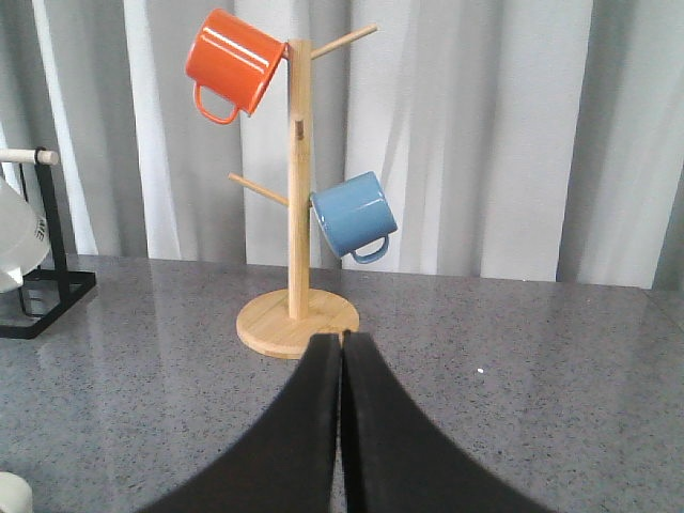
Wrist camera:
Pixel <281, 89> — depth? 605 mm
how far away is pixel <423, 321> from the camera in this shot 583 mm
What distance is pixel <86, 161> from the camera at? 677 mm
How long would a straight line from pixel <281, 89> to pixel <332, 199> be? 182 mm
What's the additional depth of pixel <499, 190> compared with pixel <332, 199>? 147 mm
